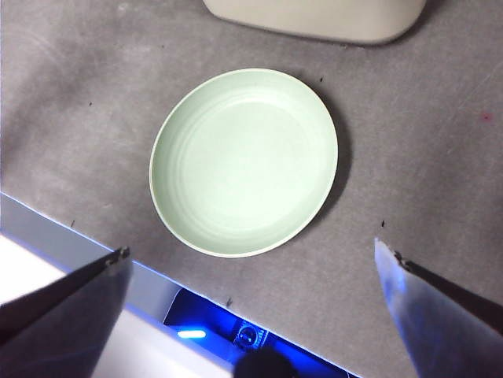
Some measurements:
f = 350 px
In the wrist-mounted camera's picture, how far above or below the tool's aim does the toaster near (314, 16) appear?
Moving 10.2 cm up aligns it.
how far ahead of the gripper tips is the plate near (244, 161) along its axis
24.3 cm more.
How far is the toaster near (314, 16) from where the picture was taken?
The camera is 34.5 cm from the toaster near (314, 16).
How far laterally do the gripper fingers have to travel to be aligned with the plate near (244, 161)?
1.4 cm to the left, more or less.
is the gripper right of the toaster near (314, 16)
Return a boolean.
false
